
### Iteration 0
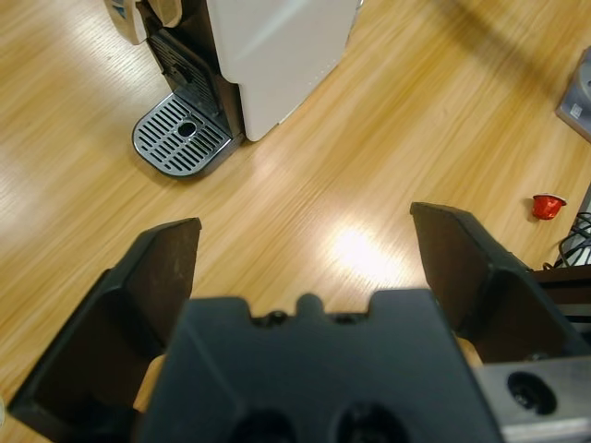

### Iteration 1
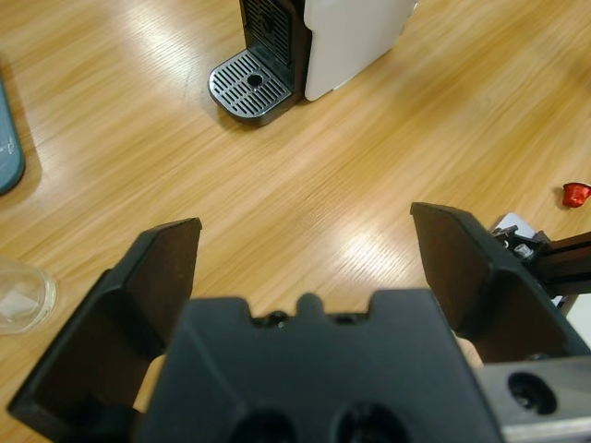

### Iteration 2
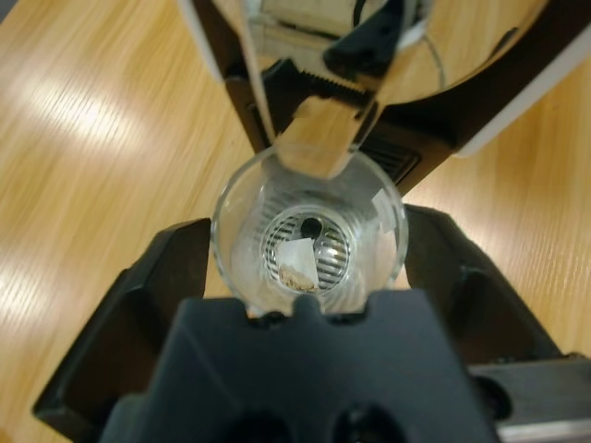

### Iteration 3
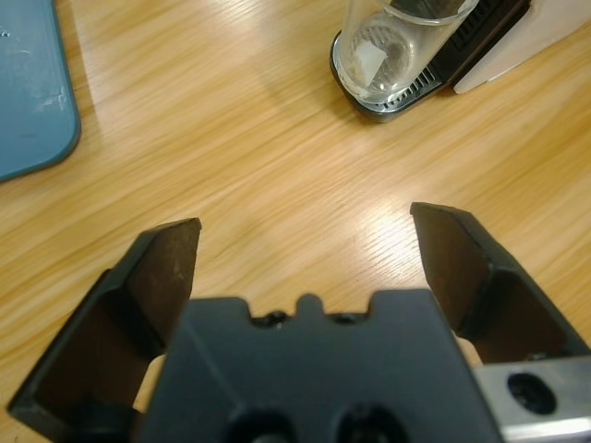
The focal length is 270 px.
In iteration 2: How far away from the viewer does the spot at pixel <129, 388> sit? Roughly 7.2 cm from the viewpoint.
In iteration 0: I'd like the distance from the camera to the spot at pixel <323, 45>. 29.3 cm from the camera.
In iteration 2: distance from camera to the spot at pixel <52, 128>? Around 22.8 cm.
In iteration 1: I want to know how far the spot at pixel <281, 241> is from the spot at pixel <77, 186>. Around 22.9 cm, point to point.
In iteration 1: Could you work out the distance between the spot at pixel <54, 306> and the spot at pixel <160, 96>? Estimated: 26.0 cm.
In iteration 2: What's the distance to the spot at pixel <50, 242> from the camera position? The camera is 20.9 cm from the spot at pixel <50, 242>.
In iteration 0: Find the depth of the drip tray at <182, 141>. 28.7 cm or so.
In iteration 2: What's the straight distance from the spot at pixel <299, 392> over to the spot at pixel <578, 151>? That's roughly 31.2 cm.
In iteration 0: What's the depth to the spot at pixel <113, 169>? 29.6 cm from the camera.
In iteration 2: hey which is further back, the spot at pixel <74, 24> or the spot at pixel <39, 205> It's the spot at pixel <74, 24>.
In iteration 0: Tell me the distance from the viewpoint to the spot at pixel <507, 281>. I'd say 7.4 cm.
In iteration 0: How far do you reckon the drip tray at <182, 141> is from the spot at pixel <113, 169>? Roughly 8.4 cm in a straight line.
